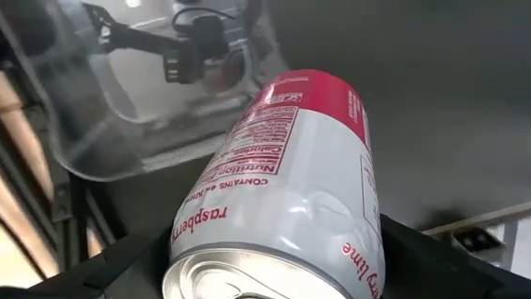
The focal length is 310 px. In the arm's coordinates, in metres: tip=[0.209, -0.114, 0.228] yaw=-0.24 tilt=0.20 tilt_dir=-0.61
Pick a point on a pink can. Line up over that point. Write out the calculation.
Pink can: pixel (282, 204)
Going straight down, the gripper lands at: (271, 226)
Error right in the picture ≈ -0.006 m, ignoring height (the point only appears right of the landing spot because of the viewpoint)
Error up in the picture ≈ 0.026 m
Picture right, in the arm's axes = (cos(yaw), sin(yaw)) = (cos(-0.24), sin(-0.24)) = (0.971, -0.238)
Picture up, in the arm's axes = (-sin(yaw), cos(yaw)) = (0.238, 0.971)
Move = error right × picture right + error up × picture up = -0.006 × (0.971, -0.238) + 0.026 × (0.238, 0.971) = (0.000, 0.027) m
New position = tip + move = (0.209, -0.114) + (0.000, 0.027) = (0.209, -0.087) m
Distance to move = √(0.000² + 0.027²) = 0.027 m
Lined up already (within 0.02 m)? 0.027 ≥ 0.02, so no
